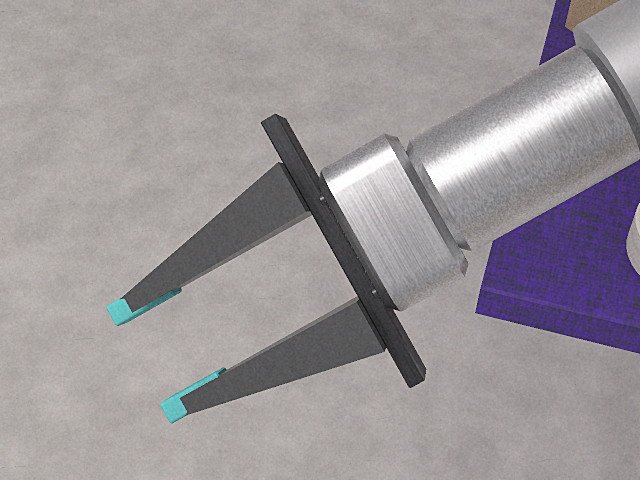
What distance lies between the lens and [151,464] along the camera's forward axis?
1.454m

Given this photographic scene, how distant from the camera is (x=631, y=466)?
1.477 m

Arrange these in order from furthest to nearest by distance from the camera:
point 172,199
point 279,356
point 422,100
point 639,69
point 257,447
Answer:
point 422,100
point 172,199
point 257,447
point 279,356
point 639,69

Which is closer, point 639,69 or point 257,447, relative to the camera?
point 639,69

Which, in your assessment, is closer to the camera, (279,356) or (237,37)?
(279,356)

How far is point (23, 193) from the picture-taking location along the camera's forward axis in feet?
5.773

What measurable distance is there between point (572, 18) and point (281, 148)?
0.684m

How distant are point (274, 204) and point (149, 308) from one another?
0.057 metres

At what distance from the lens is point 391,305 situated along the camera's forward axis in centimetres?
37.4

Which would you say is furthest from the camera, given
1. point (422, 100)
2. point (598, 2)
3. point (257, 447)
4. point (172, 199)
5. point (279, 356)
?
point (422, 100)

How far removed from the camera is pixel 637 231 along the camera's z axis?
806mm

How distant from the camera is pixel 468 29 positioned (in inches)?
81.55

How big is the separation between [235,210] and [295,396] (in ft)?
3.873

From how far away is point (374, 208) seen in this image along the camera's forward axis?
0.369 m

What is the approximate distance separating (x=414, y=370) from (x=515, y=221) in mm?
57

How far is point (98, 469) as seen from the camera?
1.446m

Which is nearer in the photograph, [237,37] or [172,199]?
[172,199]

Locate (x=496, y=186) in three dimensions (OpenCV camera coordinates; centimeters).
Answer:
(5.4, -1.6, 35.7)

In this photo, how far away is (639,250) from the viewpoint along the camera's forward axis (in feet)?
2.647

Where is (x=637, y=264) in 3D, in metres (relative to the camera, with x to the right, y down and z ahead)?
(0.221, 0.017, 0.814)

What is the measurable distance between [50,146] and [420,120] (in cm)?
59.1

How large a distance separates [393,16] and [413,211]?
1.767 meters

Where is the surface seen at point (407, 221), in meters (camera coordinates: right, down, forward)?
(0.027, -0.006, 0.368)
